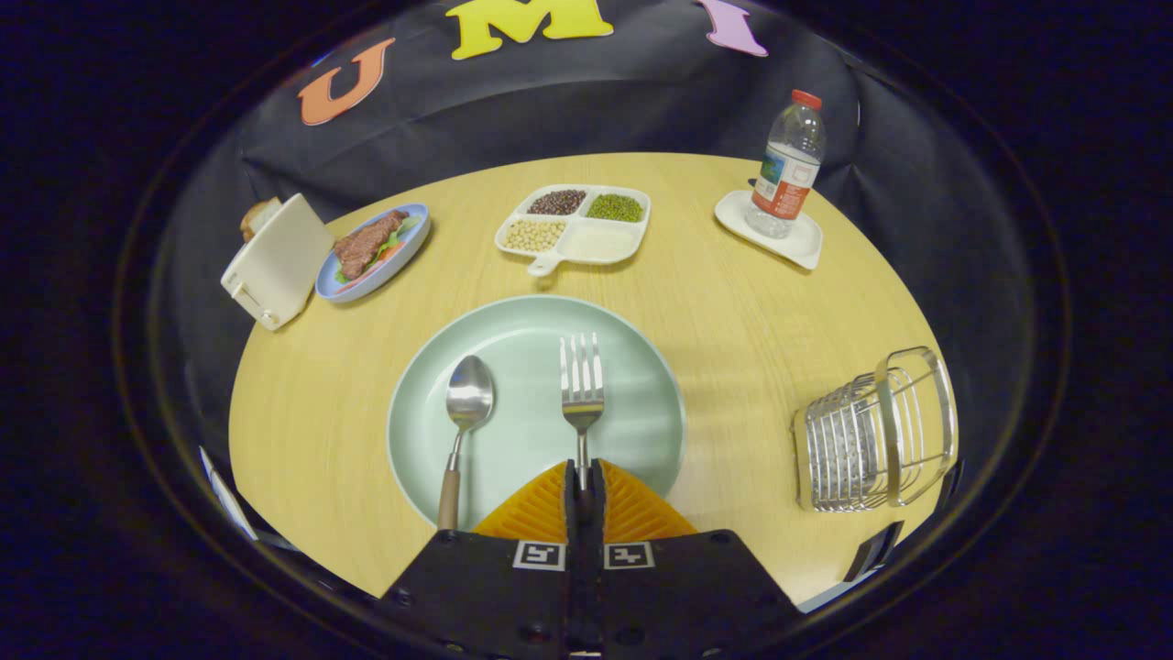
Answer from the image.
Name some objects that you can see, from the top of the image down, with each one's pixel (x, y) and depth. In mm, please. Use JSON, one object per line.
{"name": "white divided dish", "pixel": [585, 240], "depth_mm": 283}
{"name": "white divided dish", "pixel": [803, 246], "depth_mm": 274}
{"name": "brown meat steak", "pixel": [356, 250], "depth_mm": 282}
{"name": "blue oval plate", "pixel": [400, 251], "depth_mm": 271}
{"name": "light green plate", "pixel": [641, 428], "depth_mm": 176}

